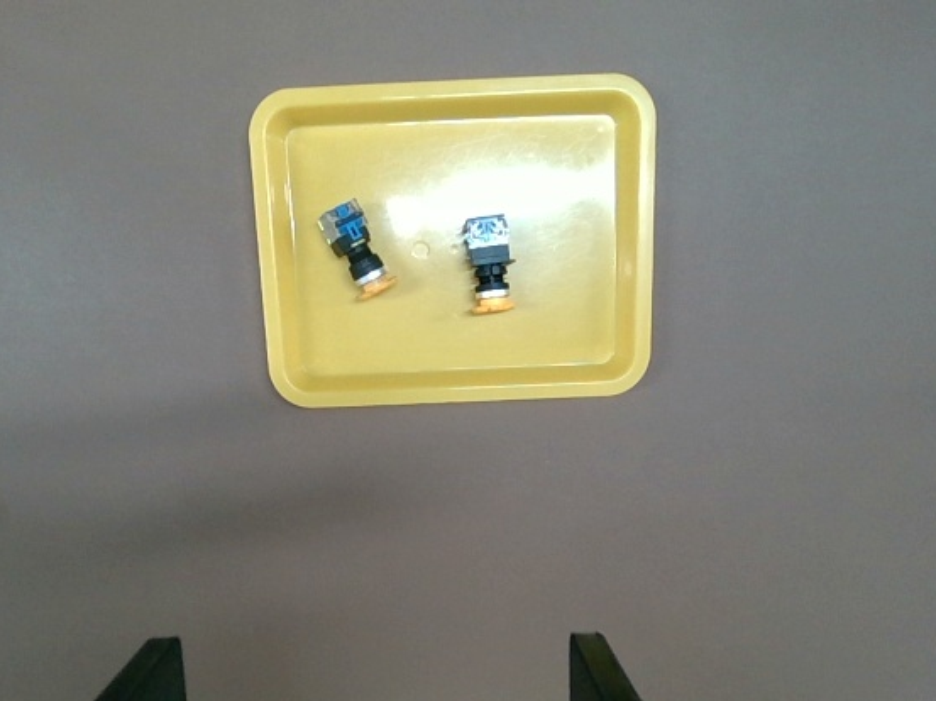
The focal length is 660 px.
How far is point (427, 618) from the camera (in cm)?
64.3
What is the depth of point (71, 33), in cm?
54.1
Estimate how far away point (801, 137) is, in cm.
54.9
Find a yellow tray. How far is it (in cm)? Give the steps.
Pixel: (549, 151)
Edges: (259, 249), (651, 233)
Size in the image = √((651 - 259)² + (249 - 233)²) = 392 px
Actual size ≈ 33.0 cm
Distance from the camera = focal length × actual size / size in the image = 660 × 33.0 / 392 = 55.6 cm
